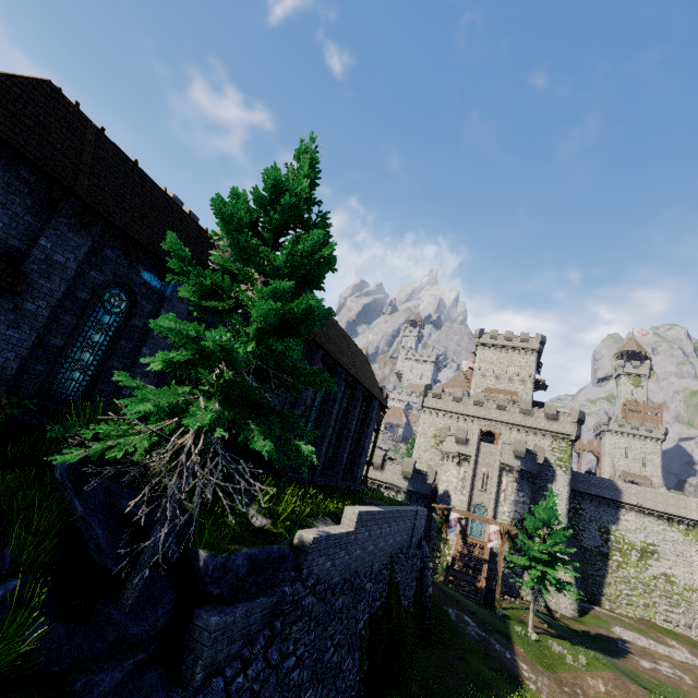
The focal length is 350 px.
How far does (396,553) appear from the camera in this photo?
17.0 metres

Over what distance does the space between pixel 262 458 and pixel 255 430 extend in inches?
375

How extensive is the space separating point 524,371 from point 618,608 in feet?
109

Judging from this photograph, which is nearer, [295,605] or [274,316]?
[274,316]

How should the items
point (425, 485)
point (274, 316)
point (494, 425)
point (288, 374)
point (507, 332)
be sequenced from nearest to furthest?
point (274, 316), point (288, 374), point (425, 485), point (494, 425), point (507, 332)

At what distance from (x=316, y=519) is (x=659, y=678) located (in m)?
36.5

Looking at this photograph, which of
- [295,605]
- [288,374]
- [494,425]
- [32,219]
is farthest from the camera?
[494,425]

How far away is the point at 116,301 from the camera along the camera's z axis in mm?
11148

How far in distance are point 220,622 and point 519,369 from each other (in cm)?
6349

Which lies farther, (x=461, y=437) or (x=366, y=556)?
(x=461, y=437)

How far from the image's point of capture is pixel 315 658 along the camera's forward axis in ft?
29.9

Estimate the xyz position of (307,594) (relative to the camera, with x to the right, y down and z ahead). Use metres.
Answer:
(-1.05, 6.12, 8.69)

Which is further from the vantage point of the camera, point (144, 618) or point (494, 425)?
point (494, 425)

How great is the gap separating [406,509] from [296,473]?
6.13 meters

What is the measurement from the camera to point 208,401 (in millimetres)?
5848

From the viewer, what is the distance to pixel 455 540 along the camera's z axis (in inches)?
1668

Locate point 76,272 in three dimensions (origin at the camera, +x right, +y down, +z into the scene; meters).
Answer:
(-7.84, -2.22, 10.05)

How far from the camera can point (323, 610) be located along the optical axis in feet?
31.5

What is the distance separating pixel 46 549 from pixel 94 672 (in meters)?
1.88

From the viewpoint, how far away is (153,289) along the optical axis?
12195 mm

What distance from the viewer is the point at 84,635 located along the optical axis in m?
5.02

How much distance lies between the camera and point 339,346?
19.6 meters

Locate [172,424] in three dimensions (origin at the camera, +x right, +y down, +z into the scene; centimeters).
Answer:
(-305, 131, 604)
